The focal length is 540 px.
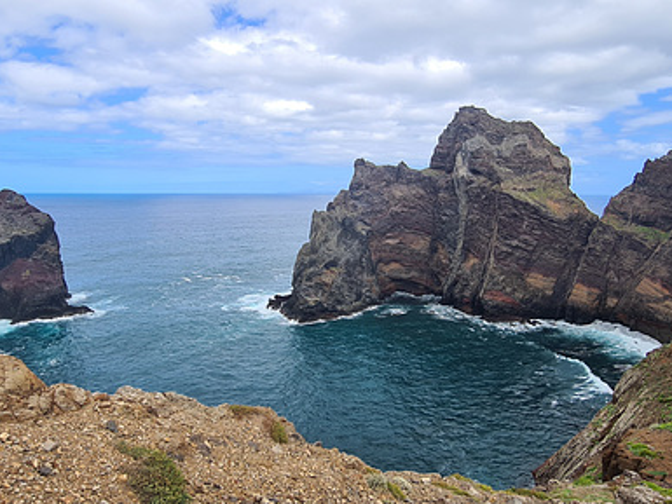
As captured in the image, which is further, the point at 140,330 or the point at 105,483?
the point at 140,330

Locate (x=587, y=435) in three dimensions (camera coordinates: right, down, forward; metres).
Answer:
(16.39, 11.95, 34.99)

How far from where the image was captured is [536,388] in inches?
2223

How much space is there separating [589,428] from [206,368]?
41.4 meters

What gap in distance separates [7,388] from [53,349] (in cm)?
6119

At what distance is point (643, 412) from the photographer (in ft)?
98.3

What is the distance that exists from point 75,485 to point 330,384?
155ft

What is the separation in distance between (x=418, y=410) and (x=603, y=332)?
4004cm

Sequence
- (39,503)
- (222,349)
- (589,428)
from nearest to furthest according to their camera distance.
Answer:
(39,503), (589,428), (222,349)

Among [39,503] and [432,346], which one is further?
[432,346]

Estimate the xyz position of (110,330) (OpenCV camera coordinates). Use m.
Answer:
(-32.50, 11.32, 77.02)

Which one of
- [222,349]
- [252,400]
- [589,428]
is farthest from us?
[222,349]

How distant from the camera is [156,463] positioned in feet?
46.5

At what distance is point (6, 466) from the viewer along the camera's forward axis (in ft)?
39.9

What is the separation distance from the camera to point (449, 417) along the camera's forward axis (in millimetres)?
49431

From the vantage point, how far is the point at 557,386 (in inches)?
2237

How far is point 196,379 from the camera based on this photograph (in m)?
59.0

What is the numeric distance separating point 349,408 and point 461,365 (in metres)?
18.0

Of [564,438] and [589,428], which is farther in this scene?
[564,438]

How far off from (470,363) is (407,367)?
25.3ft

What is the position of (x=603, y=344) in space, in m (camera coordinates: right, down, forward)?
(35.36, 12.24, 71.06)

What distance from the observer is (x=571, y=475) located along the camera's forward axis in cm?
2988

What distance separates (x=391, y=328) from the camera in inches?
3146
